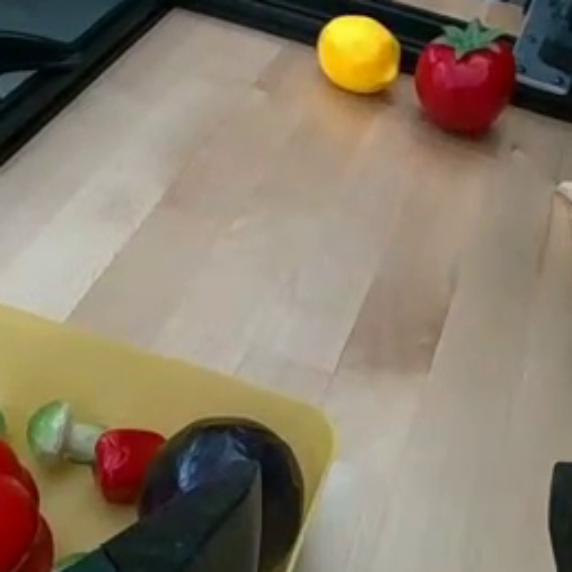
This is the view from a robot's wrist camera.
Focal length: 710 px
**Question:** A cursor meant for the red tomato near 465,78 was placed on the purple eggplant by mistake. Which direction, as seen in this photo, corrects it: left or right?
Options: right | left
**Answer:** right

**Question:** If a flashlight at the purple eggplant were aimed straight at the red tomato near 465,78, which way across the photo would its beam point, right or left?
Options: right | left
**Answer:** right

